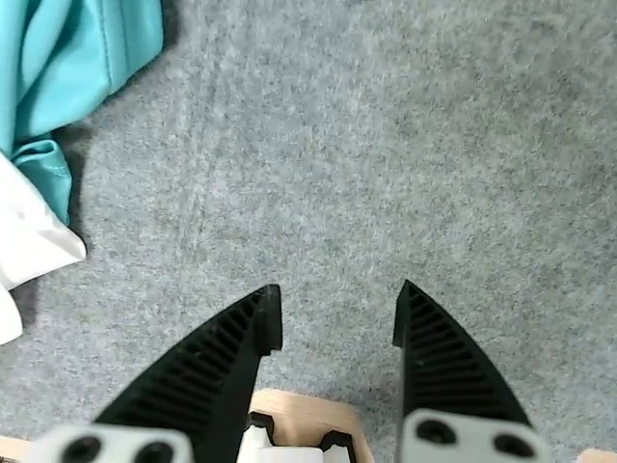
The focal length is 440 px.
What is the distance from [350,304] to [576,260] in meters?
0.122

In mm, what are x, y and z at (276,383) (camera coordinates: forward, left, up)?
(273, 13, -96)

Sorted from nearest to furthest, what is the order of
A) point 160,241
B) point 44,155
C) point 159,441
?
point 159,441 < point 44,155 < point 160,241

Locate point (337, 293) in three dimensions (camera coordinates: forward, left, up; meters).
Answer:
(0.247, -0.023, -0.037)

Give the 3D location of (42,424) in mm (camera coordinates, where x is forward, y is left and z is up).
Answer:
(293, 169, -131)

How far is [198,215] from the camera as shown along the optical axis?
23.0cm

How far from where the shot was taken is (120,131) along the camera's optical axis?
213 mm

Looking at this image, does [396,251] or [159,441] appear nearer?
[159,441]

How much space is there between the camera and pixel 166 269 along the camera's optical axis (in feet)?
0.798

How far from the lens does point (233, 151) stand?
21.6cm

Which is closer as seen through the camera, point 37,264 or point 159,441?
point 159,441

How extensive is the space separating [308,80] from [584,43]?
0.123 metres

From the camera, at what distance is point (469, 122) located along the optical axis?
20.9 centimetres

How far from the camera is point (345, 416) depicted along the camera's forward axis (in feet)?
0.924

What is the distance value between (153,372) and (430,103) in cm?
17.1

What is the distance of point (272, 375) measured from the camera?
27.0cm

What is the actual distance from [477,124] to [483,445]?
0.171m

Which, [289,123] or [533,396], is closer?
[289,123]

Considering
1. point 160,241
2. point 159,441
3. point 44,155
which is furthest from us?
point 160,241

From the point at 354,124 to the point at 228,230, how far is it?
0.278 ft

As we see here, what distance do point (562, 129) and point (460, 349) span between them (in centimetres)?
16.1

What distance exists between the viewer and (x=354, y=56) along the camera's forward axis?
0.652 ft

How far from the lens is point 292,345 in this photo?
261 millimetres
